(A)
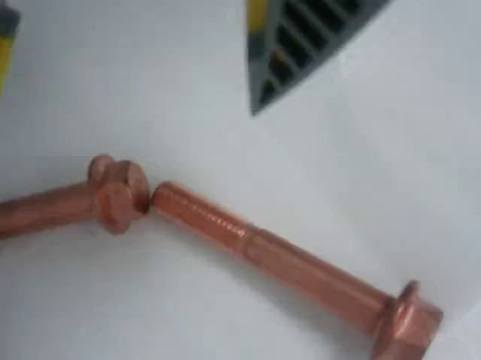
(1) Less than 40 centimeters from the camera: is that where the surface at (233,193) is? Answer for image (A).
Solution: yep
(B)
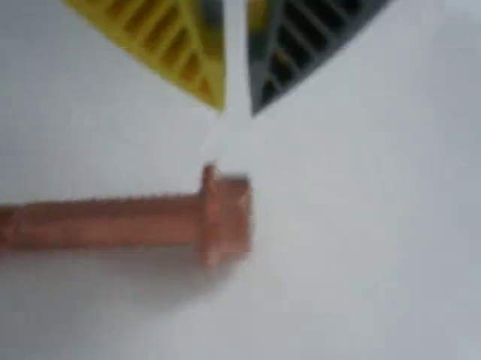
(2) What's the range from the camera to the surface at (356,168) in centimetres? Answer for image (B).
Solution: 15.8 centimeters
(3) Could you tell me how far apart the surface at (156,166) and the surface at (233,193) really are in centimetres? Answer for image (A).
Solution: 4.4 centimeters
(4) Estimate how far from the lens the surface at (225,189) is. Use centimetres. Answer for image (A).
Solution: 18.7 centimeters
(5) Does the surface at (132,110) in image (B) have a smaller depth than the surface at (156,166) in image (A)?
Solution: yep
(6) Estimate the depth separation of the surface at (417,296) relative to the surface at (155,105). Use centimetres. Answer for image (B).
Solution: 5.3 centimeters
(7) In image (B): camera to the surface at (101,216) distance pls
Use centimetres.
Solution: 14.9 centimeters
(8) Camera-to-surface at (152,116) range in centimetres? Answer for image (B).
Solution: 14.7 centimeters
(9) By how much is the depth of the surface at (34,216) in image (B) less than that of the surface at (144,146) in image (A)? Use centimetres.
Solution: 2.6 centimeters
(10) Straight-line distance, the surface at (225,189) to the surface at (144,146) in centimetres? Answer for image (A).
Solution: 4.9 centimeters
